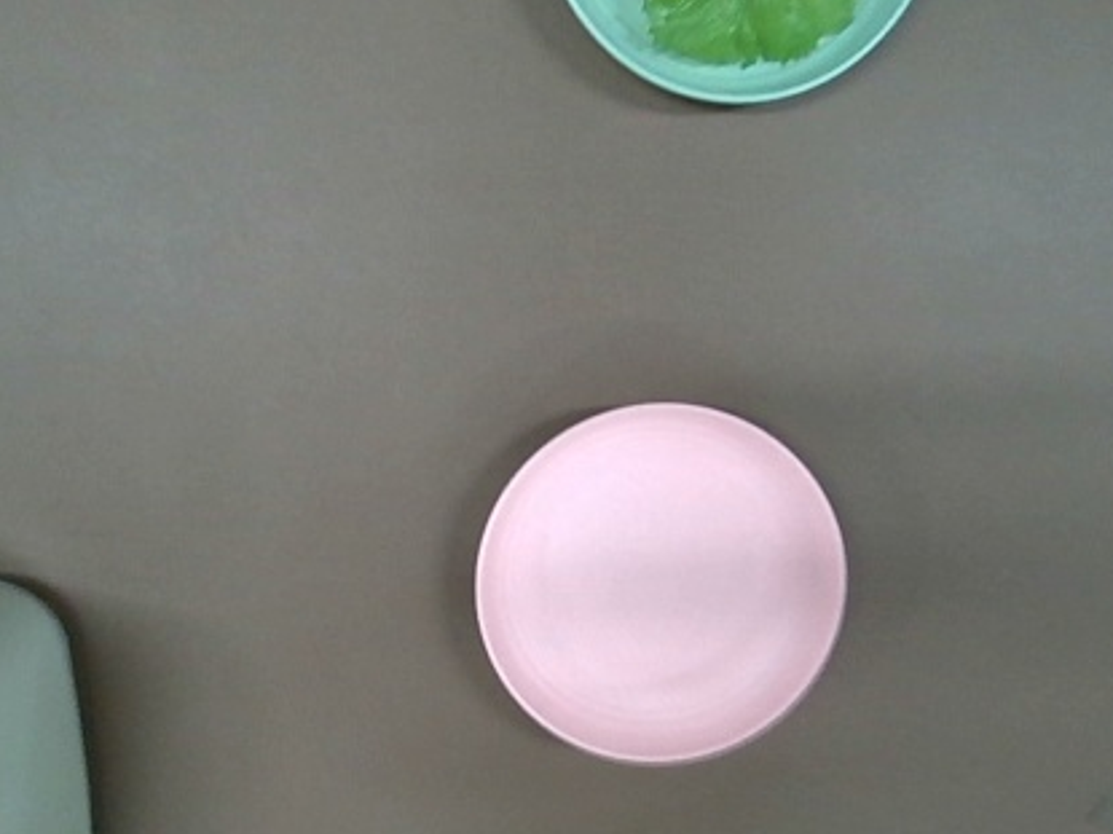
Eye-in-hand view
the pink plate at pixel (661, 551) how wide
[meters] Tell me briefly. Best guess: 0.20m.
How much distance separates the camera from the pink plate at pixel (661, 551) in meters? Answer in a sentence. It's roughly 0.58m from the lens.
